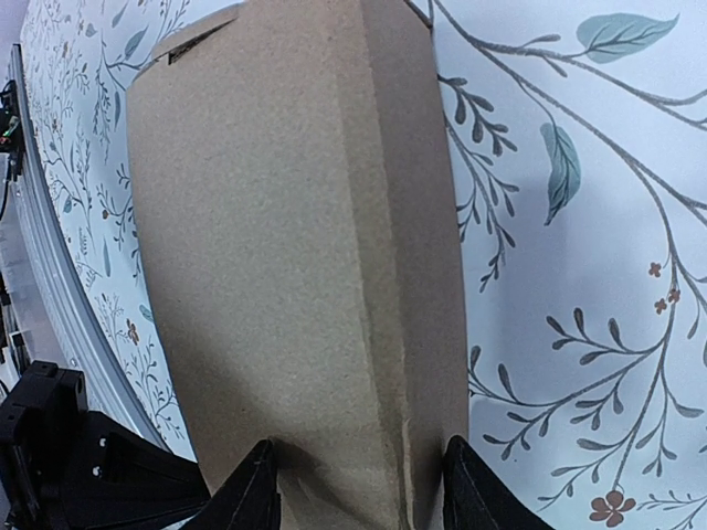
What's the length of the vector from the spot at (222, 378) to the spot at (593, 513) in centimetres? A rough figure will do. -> My estimate is 14cm.
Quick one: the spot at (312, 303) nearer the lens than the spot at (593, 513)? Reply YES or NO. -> YES.
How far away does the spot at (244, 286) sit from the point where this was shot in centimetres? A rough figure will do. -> I'd say 8cm.
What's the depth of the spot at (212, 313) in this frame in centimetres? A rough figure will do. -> Around 9cm.
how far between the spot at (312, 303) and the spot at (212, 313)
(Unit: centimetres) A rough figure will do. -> Looks like 3cm.
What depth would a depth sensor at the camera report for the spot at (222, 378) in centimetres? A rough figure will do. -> 9cm.
